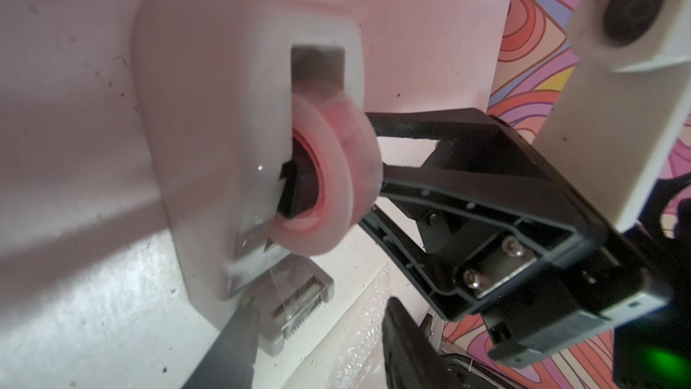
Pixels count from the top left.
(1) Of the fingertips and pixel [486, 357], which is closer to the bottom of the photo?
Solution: pixel [486, 357]
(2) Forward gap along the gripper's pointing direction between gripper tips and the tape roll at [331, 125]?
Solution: 0.6 cm
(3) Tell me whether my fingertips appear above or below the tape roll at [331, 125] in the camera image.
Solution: below
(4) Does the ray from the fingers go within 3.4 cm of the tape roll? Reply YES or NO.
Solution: NO
